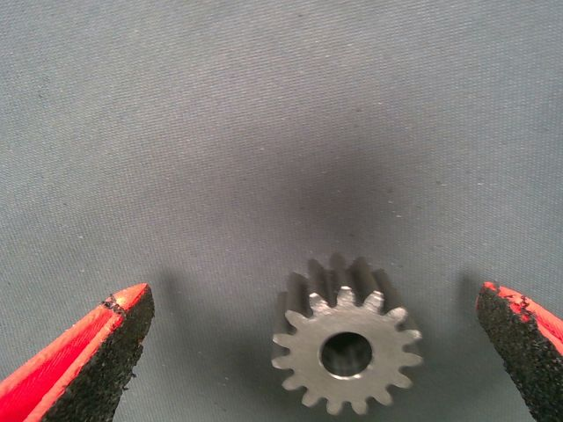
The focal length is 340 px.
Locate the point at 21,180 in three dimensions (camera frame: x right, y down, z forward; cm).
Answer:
(-8.7, -0.8, 11.0)

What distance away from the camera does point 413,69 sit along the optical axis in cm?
10.0

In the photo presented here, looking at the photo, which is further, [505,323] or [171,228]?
[171,228]

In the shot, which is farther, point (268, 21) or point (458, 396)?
point (458, 396)

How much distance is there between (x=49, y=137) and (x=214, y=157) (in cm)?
5.3

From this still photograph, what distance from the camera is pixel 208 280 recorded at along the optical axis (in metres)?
0.119

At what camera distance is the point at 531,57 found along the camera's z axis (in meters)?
0.099

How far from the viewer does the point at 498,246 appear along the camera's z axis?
0.115 meters

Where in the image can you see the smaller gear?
(344, 356)

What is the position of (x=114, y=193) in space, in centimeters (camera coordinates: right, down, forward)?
(-5.7, -0.4, 11.1)

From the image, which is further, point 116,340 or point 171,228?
point 171,228

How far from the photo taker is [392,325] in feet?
0.313

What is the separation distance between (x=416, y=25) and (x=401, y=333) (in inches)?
3.50

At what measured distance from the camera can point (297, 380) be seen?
0.328 feet

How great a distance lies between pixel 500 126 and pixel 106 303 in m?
0.124

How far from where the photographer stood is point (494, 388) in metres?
0.128

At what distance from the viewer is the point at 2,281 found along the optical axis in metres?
0.120
